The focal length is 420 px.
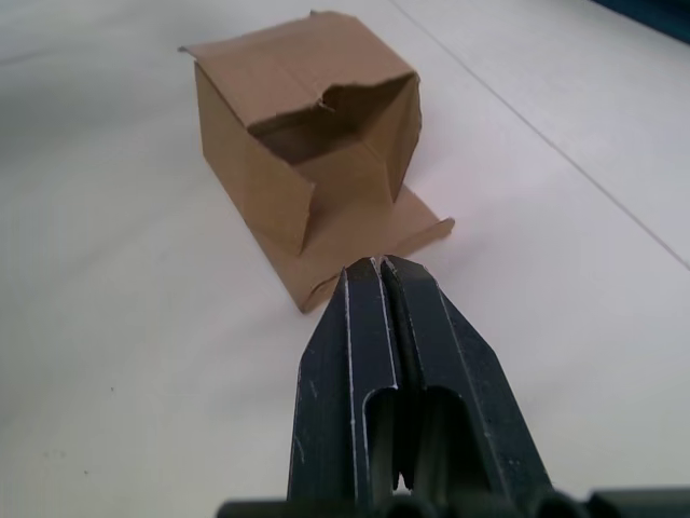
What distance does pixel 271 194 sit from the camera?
8.79 inches

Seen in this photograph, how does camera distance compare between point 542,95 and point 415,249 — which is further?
point 542,95

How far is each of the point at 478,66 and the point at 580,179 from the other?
5.84 inches

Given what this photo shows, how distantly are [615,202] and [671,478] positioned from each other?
0.179 meters

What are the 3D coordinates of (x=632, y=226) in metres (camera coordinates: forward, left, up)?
(0.281, -0.195, 0.019)

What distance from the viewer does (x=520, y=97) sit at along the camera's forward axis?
14.04 inches

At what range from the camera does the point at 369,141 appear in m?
0.293

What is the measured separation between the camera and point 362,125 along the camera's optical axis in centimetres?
29.2

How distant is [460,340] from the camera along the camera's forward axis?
0.067 metres

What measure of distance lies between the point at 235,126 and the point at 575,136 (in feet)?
0.877

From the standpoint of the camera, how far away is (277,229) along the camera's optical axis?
0.235 meters

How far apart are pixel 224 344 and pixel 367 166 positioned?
0.150 m

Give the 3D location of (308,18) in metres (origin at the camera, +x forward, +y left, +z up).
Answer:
(0.266, 0.022, 0.150)

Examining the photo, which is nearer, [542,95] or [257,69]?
[257,69]

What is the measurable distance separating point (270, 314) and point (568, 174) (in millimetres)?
238

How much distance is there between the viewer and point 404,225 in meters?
0.262

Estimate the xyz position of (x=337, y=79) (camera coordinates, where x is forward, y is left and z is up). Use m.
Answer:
(0.229, 0.003, 0.096)

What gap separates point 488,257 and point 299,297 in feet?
0.384

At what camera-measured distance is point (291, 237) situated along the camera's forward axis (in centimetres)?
23.2

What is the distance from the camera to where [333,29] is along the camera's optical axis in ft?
0.853
